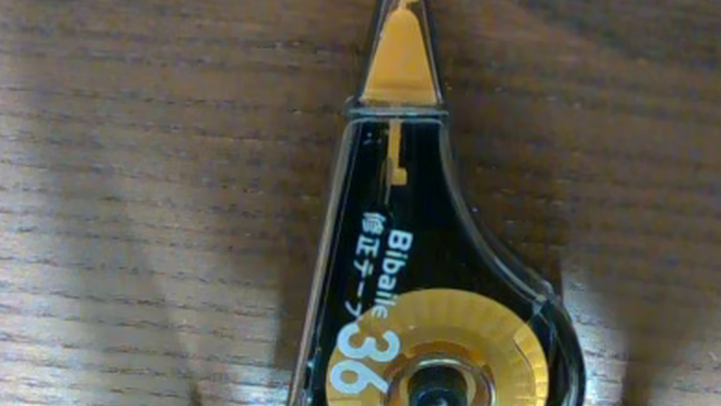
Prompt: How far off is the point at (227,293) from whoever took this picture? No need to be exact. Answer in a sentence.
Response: The image puts the point at (227,293) at a depth of 86mm.

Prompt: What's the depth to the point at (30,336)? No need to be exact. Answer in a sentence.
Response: The point at (30,336) is at a depth of 91mm.

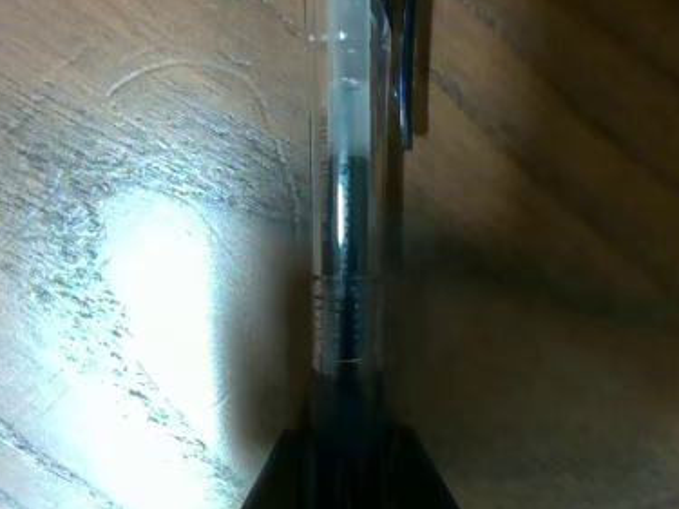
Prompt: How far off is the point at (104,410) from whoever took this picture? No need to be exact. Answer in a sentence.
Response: The image puts the point at (104,410) at a depth of 96mm.

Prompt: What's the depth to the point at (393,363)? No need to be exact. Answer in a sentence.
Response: The point at (393,363) is at a depth of 92mm.

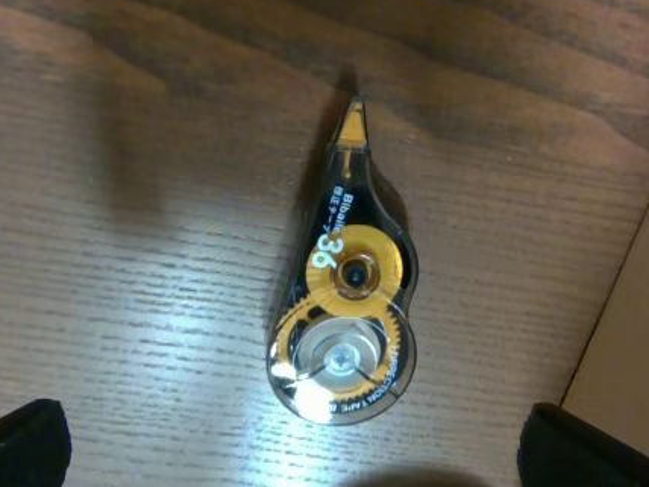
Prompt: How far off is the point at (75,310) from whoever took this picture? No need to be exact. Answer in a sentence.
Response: The image puts the point at (75,310) at a depth of 150mm.

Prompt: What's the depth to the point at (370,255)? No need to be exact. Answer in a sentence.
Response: The point at (370,255) is at a depth of 144mm.

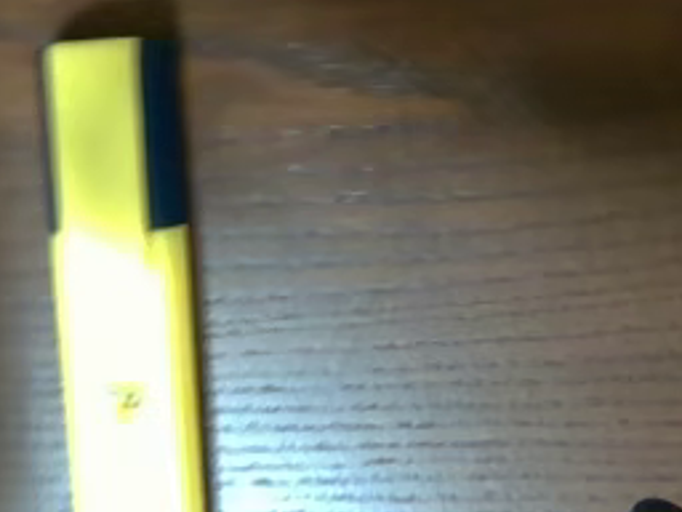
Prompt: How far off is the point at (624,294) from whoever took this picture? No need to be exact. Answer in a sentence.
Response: The image puts the point at (624,294) at a depth of 160mm.

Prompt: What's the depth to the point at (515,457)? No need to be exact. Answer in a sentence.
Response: The point at (515,457) is at a depth of 166mm.

